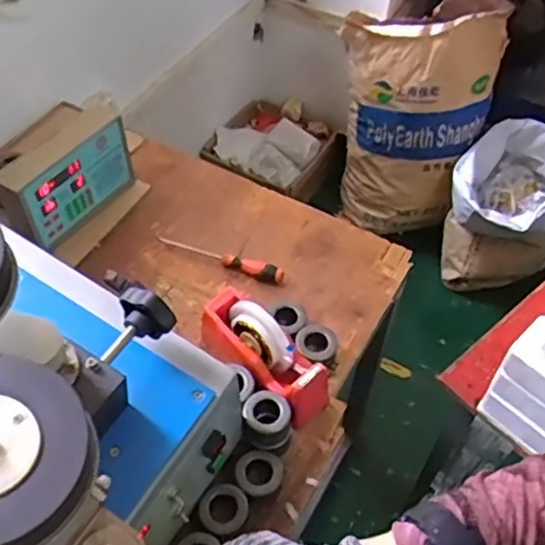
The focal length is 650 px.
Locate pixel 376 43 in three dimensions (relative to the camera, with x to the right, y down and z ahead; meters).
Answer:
(0.244, -0.537, 1.528)

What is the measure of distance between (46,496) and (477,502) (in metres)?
0.279

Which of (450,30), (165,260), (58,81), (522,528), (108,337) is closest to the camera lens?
(522,528)

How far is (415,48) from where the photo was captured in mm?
1507

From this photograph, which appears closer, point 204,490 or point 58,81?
point 204,490

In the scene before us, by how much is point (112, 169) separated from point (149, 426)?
556 millimetres

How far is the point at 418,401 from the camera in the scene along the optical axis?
5.304ft

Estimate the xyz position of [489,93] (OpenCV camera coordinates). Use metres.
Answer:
(0.549, -0.454, 1.647)

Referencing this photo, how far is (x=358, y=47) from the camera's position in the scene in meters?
1.566

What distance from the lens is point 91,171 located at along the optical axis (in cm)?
108.2

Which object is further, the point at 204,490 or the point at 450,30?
the point at 450,30

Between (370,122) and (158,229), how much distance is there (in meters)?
0.794

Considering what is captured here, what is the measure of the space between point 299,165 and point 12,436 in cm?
151.3

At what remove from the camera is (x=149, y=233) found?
111.2 centimetres

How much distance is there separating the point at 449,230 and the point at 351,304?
865 millimetres

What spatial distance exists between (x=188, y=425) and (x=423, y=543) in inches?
14.25

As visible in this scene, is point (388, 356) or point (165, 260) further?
point (388, 356)

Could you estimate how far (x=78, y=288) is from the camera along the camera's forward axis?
2.552 feet

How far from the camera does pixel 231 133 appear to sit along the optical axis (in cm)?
192.3

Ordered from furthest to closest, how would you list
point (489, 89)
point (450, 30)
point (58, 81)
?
point (489, 89), point (450, 30), point (58, 81)

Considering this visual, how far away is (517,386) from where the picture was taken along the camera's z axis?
0.798 metres

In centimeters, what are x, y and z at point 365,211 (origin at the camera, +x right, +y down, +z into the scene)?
(27.0, -17.6, 189.7)

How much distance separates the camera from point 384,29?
5.109 feet
